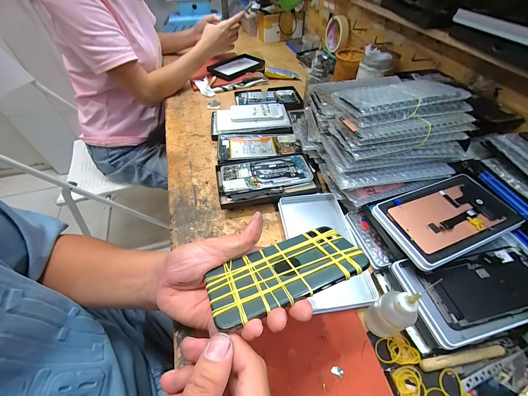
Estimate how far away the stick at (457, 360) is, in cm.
25.8
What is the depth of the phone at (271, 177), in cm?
43.0
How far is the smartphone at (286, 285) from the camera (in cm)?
21.4
